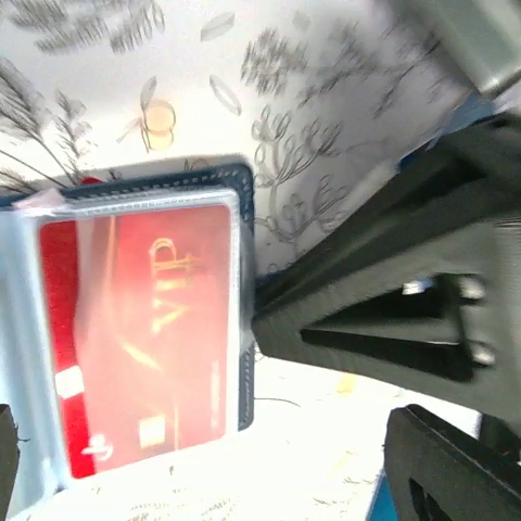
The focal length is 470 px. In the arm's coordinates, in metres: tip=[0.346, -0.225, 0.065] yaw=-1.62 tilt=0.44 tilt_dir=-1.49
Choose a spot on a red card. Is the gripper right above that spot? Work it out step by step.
Red card: pixel (139, 337)
Spot straight below the gripper: (130, 322)
Offset right in the picture: about 0.002 m
Offset up in the picture: about -0.006 m
Picture right, in the arm's axes = (cos(yaw), sin(yaw)) = (cos(-1.62), sin(-1.62)) = (-0.049, -0.999)
Picture up, in the arm's axes = (-sin(yaw), cos(yaw)) = (0.999, -0.049)
Move = offset right * picture right + offset up * picture up = 0.002 * (-0.049, -0.999) + (-0.006) * (0.999, -0.049) = (-0.006, -0.002) m
New position = tip + move = (0.346, -0.225) + (-0.006, -0.002) = (0.340, -0.227) m
Length of the move = sqrt((-0.006)^2 + (-0.002)^2) = 0.006 m
Lined up (within 0.02 m)? 0.006 < 0.02, so yes
